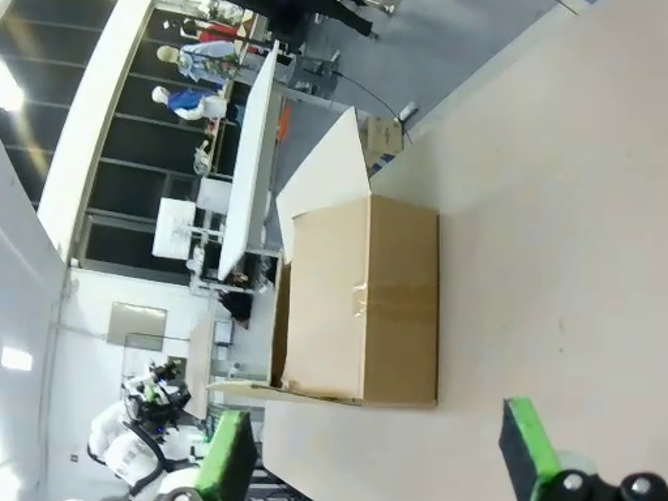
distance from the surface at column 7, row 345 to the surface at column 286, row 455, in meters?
Roughly 4.21 meters
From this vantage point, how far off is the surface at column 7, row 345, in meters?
Roughly 3.79 meters
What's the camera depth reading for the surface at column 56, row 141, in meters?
Roughly 5.03 meters
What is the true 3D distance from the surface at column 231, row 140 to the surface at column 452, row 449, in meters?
Roughly 6.84 meters
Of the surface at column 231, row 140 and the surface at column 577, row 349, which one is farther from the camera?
The surface at column 231, row 140
